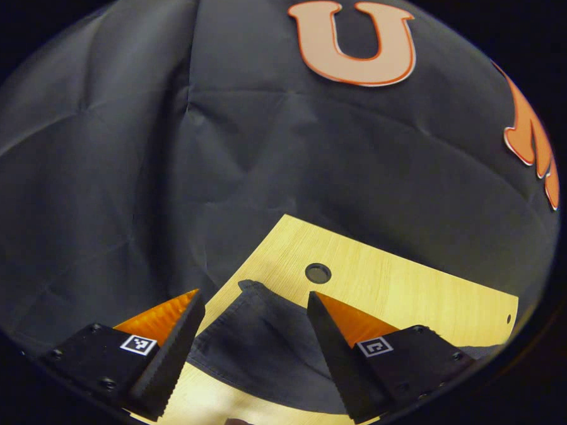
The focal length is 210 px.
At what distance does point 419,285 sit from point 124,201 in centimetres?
76.1

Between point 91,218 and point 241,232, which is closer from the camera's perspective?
point 91,218

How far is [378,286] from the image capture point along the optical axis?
1.112ft

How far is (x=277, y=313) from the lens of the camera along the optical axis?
275mm

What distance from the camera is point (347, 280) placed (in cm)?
34.6

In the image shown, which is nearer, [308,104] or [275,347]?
[275,347]

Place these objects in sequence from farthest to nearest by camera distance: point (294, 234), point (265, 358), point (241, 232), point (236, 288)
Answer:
point (241, 232)
point (294, 234)
point (236, 288)
point (265, 358)

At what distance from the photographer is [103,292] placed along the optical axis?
15.75 inches

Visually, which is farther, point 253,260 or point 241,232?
point 241,232

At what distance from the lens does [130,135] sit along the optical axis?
0.356m

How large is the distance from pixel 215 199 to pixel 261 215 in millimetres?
158

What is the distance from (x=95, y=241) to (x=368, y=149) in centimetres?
72.5

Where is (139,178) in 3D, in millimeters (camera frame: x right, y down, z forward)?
(-380, -107, 429)

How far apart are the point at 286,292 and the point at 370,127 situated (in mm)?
393

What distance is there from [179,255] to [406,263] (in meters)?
0.726

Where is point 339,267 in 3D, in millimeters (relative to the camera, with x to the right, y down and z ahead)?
(112, 121, 370)

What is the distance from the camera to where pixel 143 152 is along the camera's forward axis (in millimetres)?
410

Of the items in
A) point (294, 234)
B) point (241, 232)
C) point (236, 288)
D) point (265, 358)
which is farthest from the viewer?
point (241, 232)

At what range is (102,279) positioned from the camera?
395 mm

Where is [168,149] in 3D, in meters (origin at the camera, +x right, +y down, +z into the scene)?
(-0.313, -0.201, 0.467)

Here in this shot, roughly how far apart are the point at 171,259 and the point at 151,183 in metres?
0.346

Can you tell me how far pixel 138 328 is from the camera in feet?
0.229

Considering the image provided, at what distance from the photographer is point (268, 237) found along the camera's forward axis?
1.378 ft
